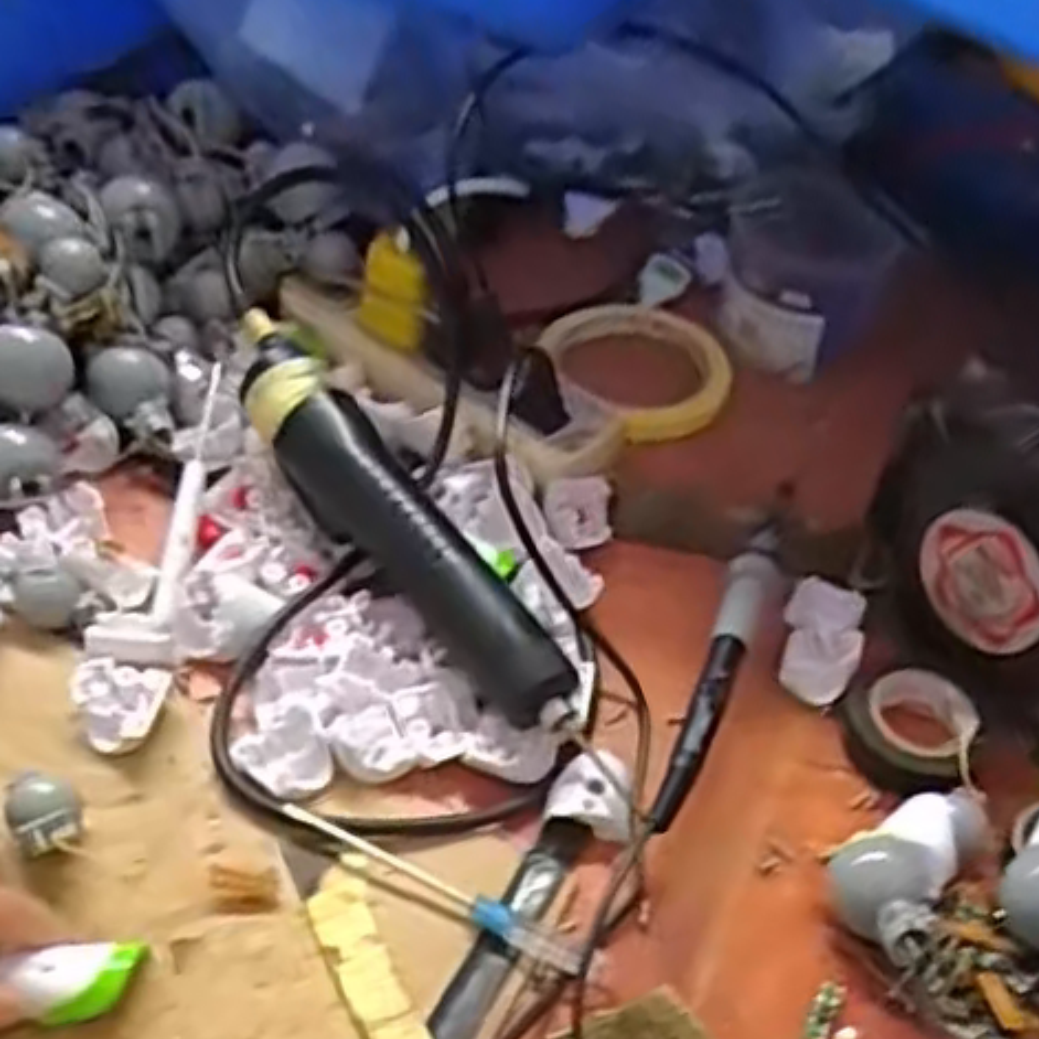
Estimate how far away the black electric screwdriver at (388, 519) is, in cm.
52.3
